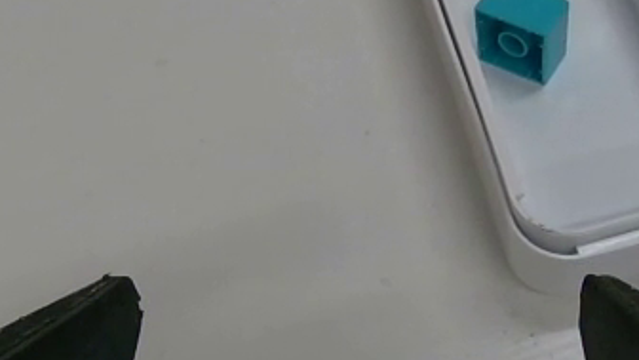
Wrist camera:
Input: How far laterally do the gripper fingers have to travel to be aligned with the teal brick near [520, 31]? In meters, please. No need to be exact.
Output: 0.06 metres right
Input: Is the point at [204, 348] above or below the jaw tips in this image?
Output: below
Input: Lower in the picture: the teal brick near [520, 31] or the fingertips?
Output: the fingertips
